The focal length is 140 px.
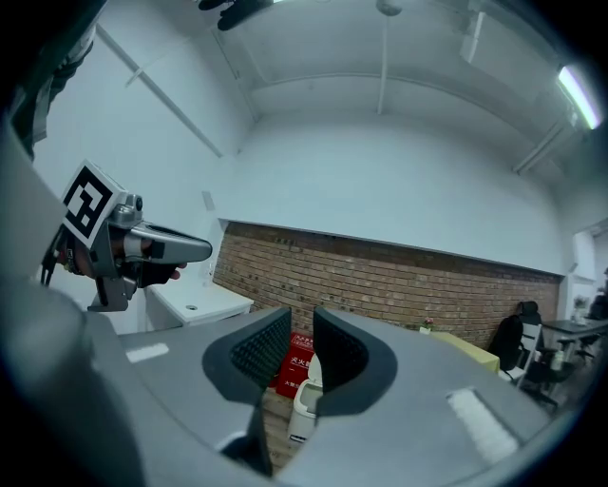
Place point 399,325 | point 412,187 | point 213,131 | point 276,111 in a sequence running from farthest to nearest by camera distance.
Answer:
1. point 276,111
2. point 213,131
3. point 412,187
4. point 399,325

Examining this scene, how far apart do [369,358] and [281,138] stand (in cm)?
197.8

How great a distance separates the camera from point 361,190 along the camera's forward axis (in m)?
1.152

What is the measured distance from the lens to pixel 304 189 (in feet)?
4.195

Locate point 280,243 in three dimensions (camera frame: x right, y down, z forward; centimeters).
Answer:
(-22.9, 5.8, 137.0)

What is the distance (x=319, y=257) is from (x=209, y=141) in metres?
1.700

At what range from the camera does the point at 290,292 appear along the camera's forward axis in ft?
4.038

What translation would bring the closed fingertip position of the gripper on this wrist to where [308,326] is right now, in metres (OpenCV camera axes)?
(0.040, 0.711, 1.012)

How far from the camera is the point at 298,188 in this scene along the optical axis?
51.03 inches

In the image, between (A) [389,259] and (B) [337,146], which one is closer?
(A) [389,259]

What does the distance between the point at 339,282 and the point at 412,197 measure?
97.0 cm

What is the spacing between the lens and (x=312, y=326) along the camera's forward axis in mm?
1112

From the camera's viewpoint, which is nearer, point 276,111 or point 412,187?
point 412,187

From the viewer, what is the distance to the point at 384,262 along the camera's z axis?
3.634 feet

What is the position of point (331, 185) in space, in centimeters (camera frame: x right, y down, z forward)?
(23.8, -46.4, 122.6)

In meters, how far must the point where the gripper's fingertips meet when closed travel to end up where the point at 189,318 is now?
0.774

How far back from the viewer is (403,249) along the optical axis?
1091 mm

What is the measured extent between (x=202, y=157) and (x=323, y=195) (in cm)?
133.0

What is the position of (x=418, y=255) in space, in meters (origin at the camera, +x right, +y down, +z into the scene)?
(0.986, 0.151, 1.045)

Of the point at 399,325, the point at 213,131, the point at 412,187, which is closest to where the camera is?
the point at 399,325

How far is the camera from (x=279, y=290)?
1257mm

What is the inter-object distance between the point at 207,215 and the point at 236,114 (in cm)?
138.0

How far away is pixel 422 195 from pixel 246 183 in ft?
5.745

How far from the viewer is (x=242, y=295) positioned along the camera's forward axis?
1.329 meters

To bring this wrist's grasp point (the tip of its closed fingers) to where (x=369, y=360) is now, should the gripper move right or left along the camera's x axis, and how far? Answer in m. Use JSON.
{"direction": "right", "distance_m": 0.035}

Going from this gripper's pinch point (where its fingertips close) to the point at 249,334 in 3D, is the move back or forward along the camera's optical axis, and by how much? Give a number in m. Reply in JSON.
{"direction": "back", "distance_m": 0.049}

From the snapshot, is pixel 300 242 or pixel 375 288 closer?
pixel 375 288
